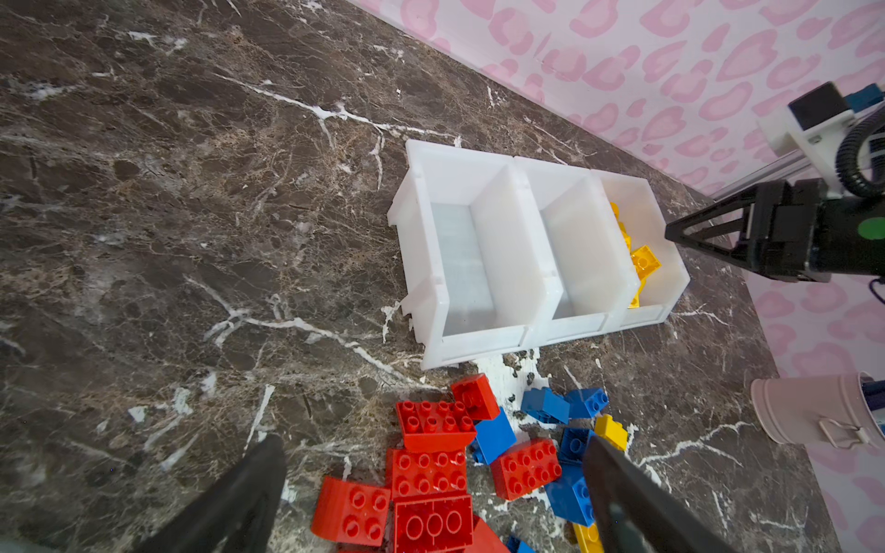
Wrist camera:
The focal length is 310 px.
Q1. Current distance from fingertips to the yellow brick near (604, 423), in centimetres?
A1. It's 32.6 centimetres.

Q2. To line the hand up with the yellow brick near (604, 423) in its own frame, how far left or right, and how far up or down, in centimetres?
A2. It's 18.9 centimetres right and 20.2 centimetres down in the gripper's frame.

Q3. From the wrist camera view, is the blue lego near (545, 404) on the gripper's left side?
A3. no

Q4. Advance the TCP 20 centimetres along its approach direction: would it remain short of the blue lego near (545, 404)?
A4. no

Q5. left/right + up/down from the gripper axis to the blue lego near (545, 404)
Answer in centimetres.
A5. Aligning the claw with the blue lego near (545, 404) in the gripper's own frame takes 10.7 centimetres right and 14.8 centimetres down.

